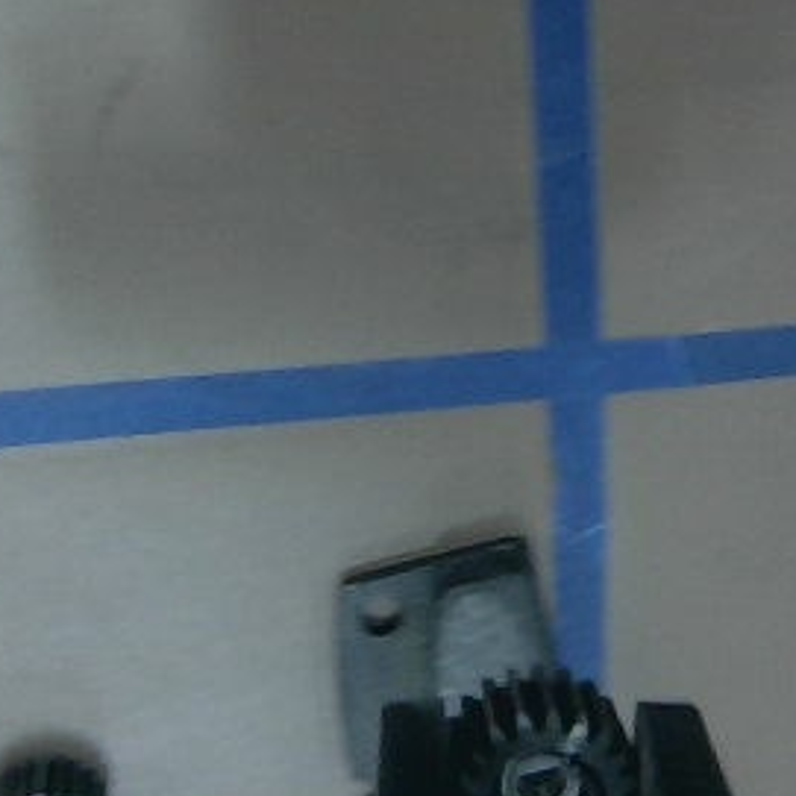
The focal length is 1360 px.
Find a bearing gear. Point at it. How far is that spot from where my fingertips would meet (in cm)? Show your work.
Where the fingertips would meet: at (539, 787), depth ~ 16.0 cm
Bearing gear: at (538, 747), depth ~ 14.5 cm
Forward = object depth - fingertip depth = 14.5 - 16.0 = -1.5 cm
Right of the fingertips ~ -0.1 cm
Down from the fingertips ~ -1.0 cm
Total distance = sqrt(forward**2 + right**2 + down**2) = sqrt((-1.5)**2 + (-0.1)**2 + (-1.0)**2) = 1.8 cm
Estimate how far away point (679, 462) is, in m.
0.234
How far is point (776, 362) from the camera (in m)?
0.231
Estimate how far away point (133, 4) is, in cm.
19.3
